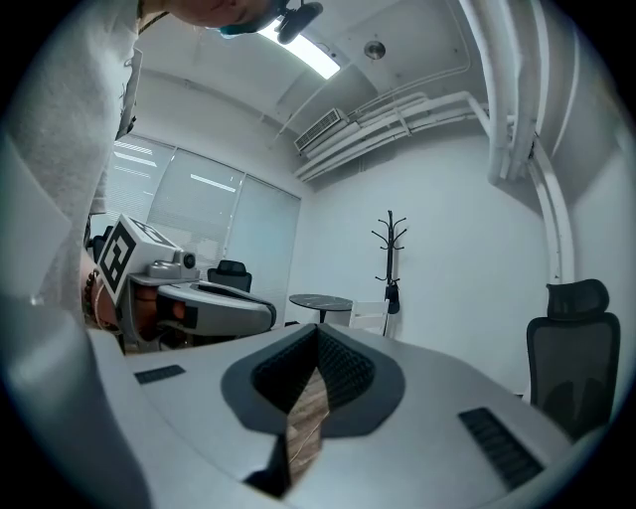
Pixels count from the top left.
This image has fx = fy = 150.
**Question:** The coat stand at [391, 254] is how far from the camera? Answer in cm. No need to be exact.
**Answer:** 140cm

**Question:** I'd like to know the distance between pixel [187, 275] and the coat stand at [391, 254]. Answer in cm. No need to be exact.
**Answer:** 154cm

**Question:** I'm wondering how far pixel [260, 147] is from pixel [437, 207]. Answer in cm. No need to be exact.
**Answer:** 270cm

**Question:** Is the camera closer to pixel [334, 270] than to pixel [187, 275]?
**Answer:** No

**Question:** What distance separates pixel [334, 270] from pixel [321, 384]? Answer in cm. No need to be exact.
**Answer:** 140cm

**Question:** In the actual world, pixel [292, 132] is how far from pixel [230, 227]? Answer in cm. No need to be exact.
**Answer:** 211cm

